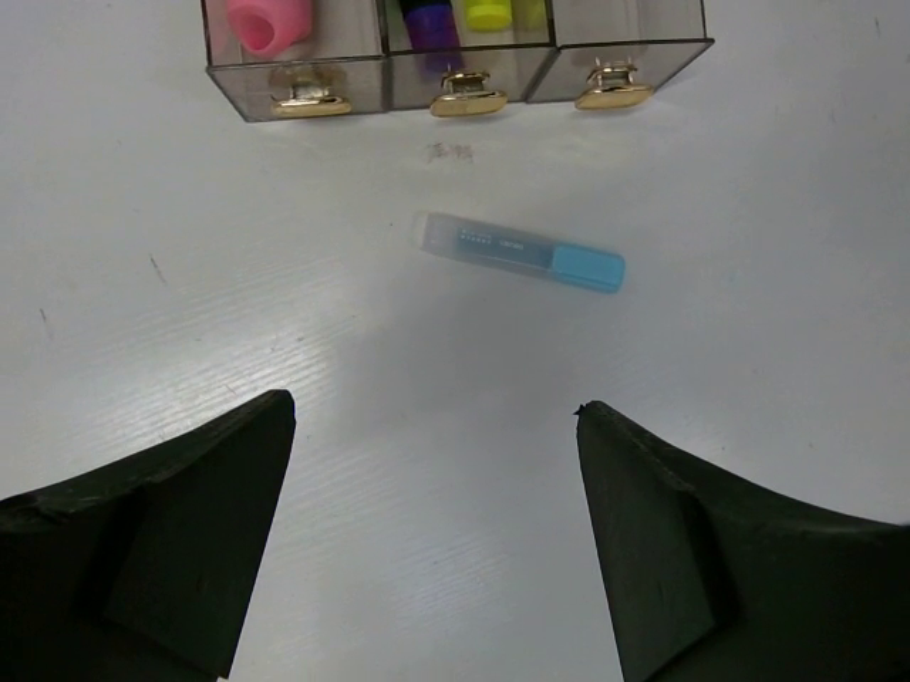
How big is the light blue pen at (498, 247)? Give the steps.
Actual size ≈ 11.8 cm
Opposite edges: (421, 230), (623, 275)
Size in pixels = √((623 − 421)² + (275 − 230)²) = 207 px
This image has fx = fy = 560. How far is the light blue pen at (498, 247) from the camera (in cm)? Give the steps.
Distance from the camera = focal length × actual size / size in pixels = 560 × 11.8 / 207 = 31.9 cm
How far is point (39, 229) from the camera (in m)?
0.293
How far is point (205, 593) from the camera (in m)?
0.100
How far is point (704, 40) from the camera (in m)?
0.267
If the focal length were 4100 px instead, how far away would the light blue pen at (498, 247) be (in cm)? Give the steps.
Distance from the camera = focal length × actual size / size in pixels = 4100 × 11.8 / 207 = 233.7 cm
